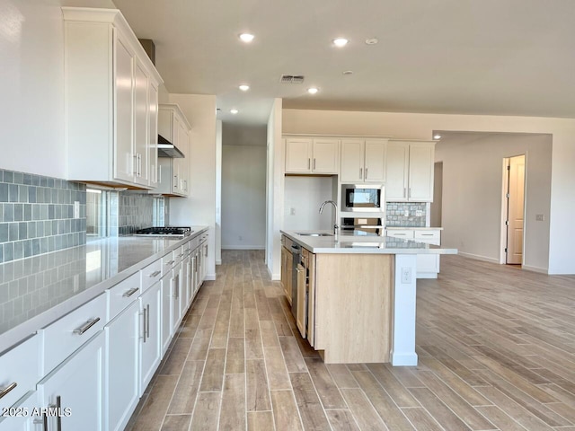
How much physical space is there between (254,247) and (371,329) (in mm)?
7304

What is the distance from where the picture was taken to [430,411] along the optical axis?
205cm

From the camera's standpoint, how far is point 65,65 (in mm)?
2229

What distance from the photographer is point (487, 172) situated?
8102 mm

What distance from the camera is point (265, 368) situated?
2580 millimetres

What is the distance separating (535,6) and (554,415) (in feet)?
10.2

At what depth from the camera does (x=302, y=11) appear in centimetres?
309

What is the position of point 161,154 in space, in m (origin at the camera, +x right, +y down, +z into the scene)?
(-1.51, -0.72, 4.23)

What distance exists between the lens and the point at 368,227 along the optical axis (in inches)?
231

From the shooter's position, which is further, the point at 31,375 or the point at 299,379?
the point at 299,379

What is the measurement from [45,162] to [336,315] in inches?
84.7

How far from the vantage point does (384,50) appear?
384 cm

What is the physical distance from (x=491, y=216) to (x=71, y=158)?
8.22 meters

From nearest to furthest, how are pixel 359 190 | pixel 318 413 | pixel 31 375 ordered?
1. pixel 31 375
2. pixel 318 413
3. pixel 359 190

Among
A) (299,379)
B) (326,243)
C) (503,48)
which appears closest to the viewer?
(299,379)

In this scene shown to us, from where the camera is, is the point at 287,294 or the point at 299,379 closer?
the point at 299,379

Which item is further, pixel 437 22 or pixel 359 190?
pixel 359 190

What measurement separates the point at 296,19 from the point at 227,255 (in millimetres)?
6286

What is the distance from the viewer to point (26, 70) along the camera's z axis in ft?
6.08

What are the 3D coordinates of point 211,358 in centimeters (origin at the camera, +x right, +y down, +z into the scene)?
(-59, 111, 273)

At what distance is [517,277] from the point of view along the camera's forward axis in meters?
6.32

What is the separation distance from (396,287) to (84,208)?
238 centimetres

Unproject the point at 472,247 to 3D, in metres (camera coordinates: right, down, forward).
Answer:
(4.46, 0.77, 8.55)
